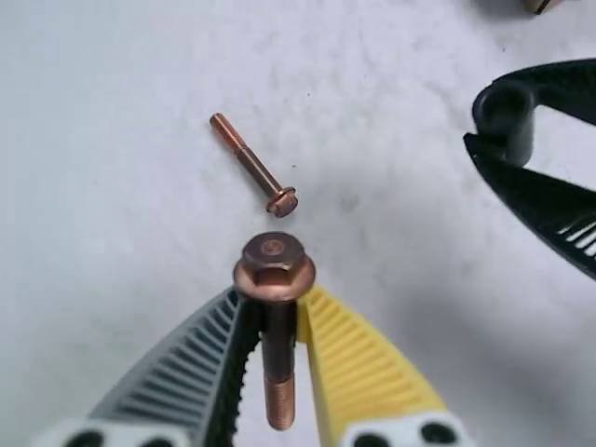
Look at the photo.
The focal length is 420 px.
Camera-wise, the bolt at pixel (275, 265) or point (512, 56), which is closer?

The bolt at pixel (275, 265).

